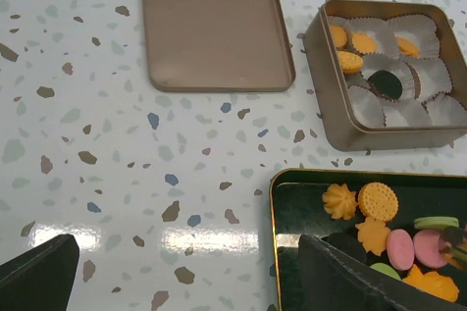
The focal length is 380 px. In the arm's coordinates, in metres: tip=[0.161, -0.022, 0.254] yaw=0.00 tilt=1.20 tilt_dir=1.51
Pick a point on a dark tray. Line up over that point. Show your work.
Dark tray: pixel (424, 195)
Spot straight below the gripper: (154, 289)
Error right in the image ~ 0.324 m
Error up in the image ~ 0.116 m
Image right, in the arm's axes = (cos(yaw), sin(yaw)) = (cos(0.00), sin(0.00)) = (1.000, 0.000)
Image up, in the arm's axes = (-sin(yaw), cos(yaw)) = (0.000, 1.000)
Move = error right * image right + error up * image up = 0.324 * (1.000, 0.000) + 0.116 * (0.000, 1.000) = (0.324, 0.116) m
Goal = tip + move = (0.161, -0.022) + (0.324, 0.116) = (0.485, 0.094) m
Length of the move = sqrt(0.324**2 + 0.116**2) = 0.344 m
Lined up already (within 0.02 m)? 0.344 >= 0.02, so no
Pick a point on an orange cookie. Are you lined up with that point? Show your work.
Orange cookie: pixel (379, 204)
Spot straight below the gripper: (154, 289)
Error right in the image ~ 0.250 m
Error up in the image ~ 0.097 m
Image right, in the arm's axes = (cos(yaw), sin(yaw)) = (cos(0.00), sin(0.00)) = (1.000, 0.000)
Image up, in the arm's axes = (-sin(yaw), cos(yaw)) = (0.000, 1.000)
Move = error right * image right + error up * image up = 0.250 * (1.000, 0.000) + 0.097 * (0.000, 1.000) = (0.250, 0.097) m
Goal = tip + move = (0.161, -0.022) + (0.250, 0.097) = (0.411, 0.075) m
Length of the move = sqrt(0.250**2 + 0.097**2) = 0.268 m
Lined up (within 0.02 m)? 0.268 >= 0.02, so no
